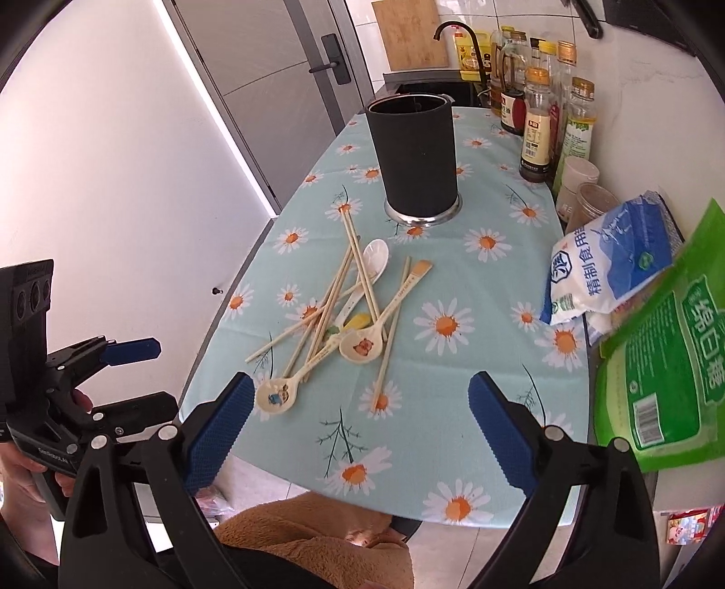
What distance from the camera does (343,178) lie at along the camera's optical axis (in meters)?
0.501

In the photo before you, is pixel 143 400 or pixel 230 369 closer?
pixel 143 400

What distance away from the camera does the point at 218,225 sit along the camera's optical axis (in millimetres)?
1527

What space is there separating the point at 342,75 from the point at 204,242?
1196mm

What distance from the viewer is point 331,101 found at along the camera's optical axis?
1136 mm

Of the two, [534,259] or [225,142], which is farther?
[225,142]

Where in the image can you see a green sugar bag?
(670, 354)

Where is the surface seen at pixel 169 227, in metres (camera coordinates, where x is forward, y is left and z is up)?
(1.201, 1.019, 0.392)

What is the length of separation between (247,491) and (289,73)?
6.744ft

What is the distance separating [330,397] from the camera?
27.2 centimetres

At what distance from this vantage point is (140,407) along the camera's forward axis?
0.347 ft

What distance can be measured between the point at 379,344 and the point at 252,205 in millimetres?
1809

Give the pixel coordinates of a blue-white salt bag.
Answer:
(607, 258)

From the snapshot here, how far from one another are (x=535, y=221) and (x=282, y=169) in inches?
64.14

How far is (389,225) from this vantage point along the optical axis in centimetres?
39.2

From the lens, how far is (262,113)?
1.242m

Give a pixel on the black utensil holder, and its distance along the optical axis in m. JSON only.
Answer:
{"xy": [415, 158], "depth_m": 0.296}

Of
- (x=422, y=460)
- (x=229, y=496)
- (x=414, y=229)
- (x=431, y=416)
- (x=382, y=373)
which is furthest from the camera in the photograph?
(x=229, y=496)

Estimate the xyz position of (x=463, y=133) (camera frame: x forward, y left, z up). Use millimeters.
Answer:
(515, -235, 379)

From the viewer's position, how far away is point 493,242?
1.073 feet
